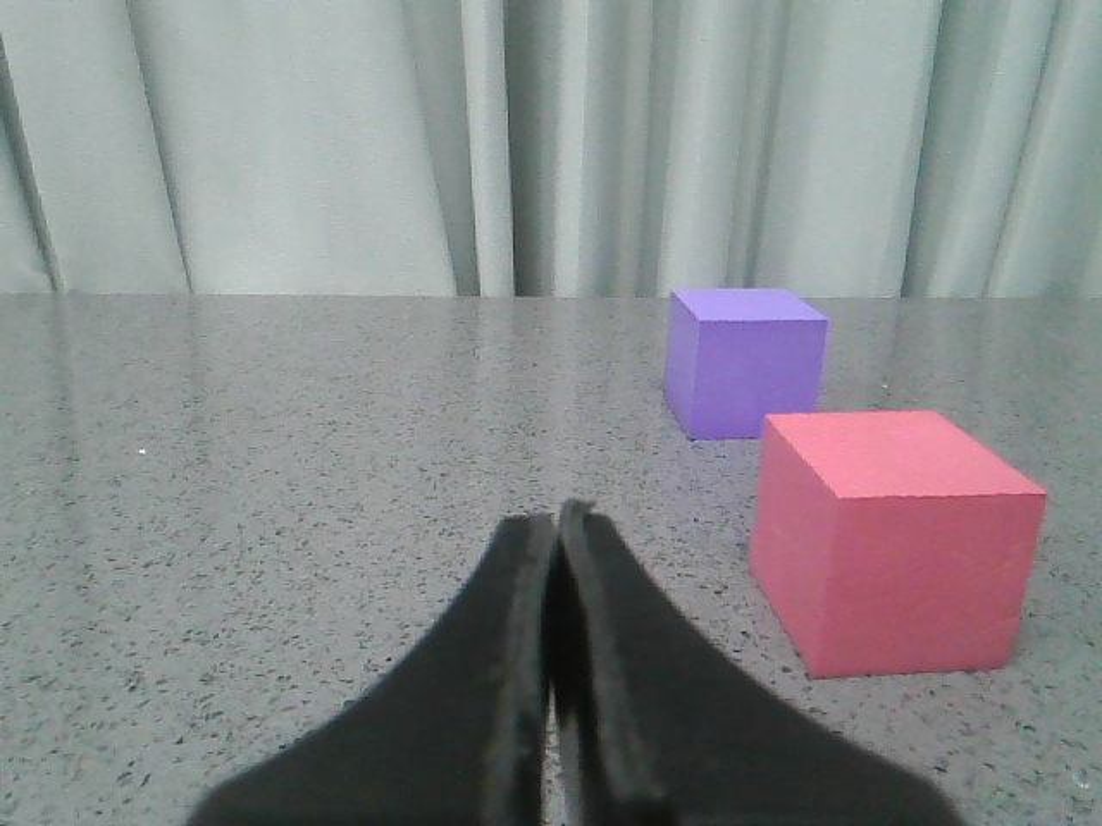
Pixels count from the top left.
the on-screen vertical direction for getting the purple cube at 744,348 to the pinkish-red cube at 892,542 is down
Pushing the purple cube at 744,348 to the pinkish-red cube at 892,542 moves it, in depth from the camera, closer
